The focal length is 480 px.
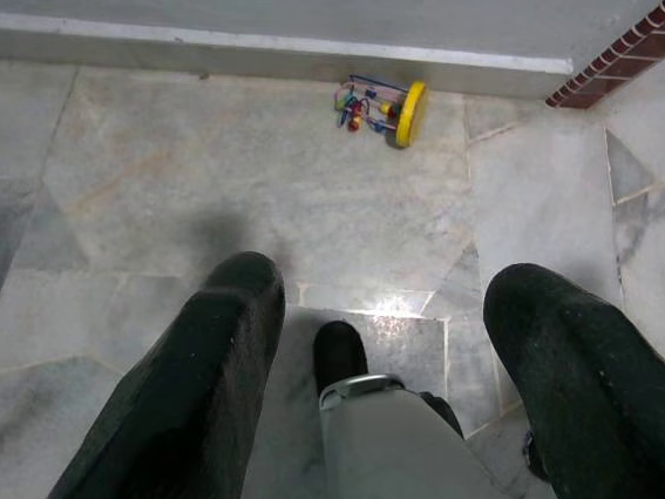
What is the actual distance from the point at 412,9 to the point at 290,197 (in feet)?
0.957

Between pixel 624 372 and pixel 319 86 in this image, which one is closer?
pixel 624 372

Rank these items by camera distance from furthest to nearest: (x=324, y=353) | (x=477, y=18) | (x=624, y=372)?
(x=324, y=353) → (x=477, y=18) → (x=624, y=372)

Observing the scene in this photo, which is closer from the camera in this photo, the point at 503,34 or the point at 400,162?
the point at 503,34

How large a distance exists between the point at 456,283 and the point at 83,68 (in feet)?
2.025

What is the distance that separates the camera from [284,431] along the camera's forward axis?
650 mm

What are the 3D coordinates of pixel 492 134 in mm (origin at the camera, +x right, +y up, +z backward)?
(235, 169, -683)

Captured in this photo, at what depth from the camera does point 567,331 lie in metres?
0.071

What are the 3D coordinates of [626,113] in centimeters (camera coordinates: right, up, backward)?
(44.2, 20.5, -68.4)

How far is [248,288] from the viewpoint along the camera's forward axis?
82mm

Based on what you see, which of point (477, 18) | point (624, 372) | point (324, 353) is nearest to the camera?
point (624, 372)

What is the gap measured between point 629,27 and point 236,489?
1.985ft

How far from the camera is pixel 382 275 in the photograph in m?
0.668

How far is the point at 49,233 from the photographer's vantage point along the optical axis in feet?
2.187

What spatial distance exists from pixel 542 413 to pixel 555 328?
0.65 inches

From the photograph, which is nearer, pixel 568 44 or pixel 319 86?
pixel 568 44

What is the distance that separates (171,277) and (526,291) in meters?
0.632

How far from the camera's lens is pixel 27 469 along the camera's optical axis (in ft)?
2.092

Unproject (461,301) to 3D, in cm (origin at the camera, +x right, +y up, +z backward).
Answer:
(18.3, -7.3, -66.4)

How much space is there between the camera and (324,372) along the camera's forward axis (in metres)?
0.633

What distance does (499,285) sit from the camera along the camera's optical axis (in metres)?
0.098

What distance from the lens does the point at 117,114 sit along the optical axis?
68.3 cm

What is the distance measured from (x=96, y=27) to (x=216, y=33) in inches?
5.93
